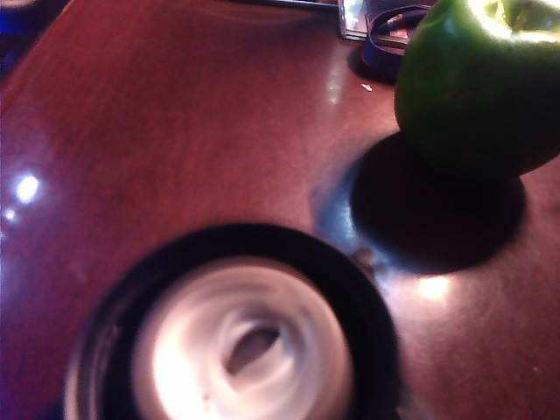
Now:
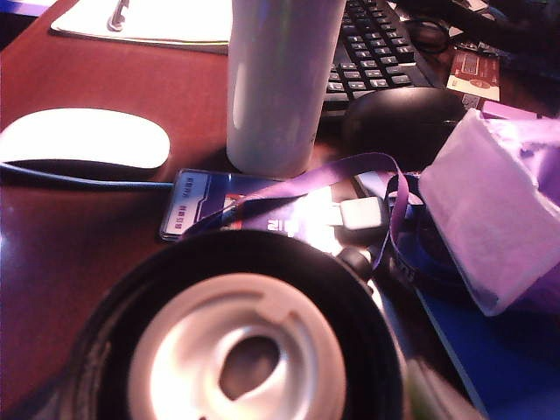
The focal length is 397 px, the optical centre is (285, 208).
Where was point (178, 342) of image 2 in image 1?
moved
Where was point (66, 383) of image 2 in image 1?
on the gripper
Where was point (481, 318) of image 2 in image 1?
out of view
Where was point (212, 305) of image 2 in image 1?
moved
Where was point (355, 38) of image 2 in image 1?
out of view
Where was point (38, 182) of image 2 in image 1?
out of view
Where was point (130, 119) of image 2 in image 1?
out of view
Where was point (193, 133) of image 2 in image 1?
out of view
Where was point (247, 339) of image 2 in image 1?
moved
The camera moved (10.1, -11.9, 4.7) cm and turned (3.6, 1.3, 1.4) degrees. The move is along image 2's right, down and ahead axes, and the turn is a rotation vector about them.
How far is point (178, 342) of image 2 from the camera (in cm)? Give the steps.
Match in image 1: it moved, so can't triangulate
Depth by eye ≈ 7.8 cm
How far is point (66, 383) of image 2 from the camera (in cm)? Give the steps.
Match in image 1: it moves with the camera, so can't triangulate
Depth by eye ≈ 8.5 cm
